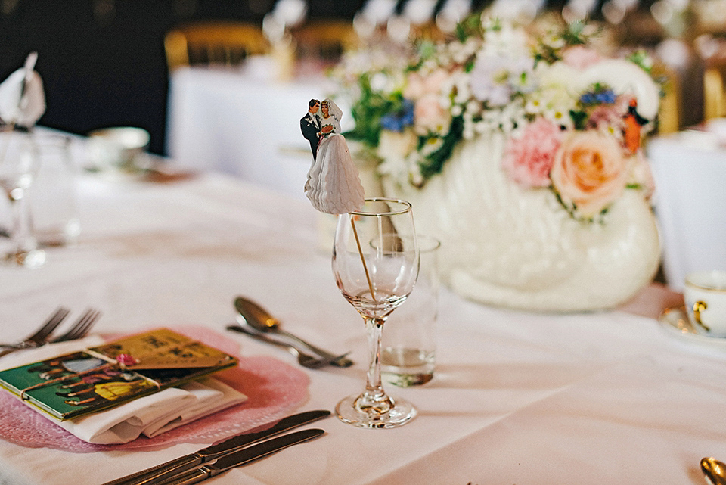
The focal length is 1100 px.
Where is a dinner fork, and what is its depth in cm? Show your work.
Pixel: (292, 349)
Opposite edges: (227, 326), (342, 358)
Apparent size = sqrt((342 - 227)**2 + (358 - 326)**2) = 119 px
Physical size ~ 9.8 cm
Depth = focal length * physical size / apparent size = 1100 * 9.8 / 119 = 90.6 cm
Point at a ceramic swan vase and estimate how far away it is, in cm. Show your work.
Pixel: (530, 237)
Opposite edges: (385, 189), (650, 278)
Apparent size = sqrt((650 - 385)**2 + (278 - 189)**2) = 280 px
Physical size ~ 25.6 cm
Depth = focal length * physical size / apparent size = 1100 * 25.6 / 280 = 100.6 cm
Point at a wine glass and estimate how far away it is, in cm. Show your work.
Pixel: (376, 295)
Opposite edges: (373, 427), (378, 197)
Apparent size = sqrt((378 - 373)**2 + (427 - 197)**2) = 230 px
Physical size ~ 16.6 cm
Depth = focal length * physical size / apparent size = 1100 * 16.6 / 230 = 79.4 cm
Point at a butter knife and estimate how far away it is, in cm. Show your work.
Pixel: (242, 457)
Opposite edges: (154, 484), (322, 430)
Apparent size = sqrt((322 - 154)**2 + (484 - 430)**2) = 176 px
Physical size ~ 12.2 cm
Depth = focal length * physical size / apparent size = 1100 * 12.2 / 176 = 76.2 cm
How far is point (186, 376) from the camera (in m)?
0.82
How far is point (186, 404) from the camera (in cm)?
79.9
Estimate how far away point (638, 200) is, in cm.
98.0
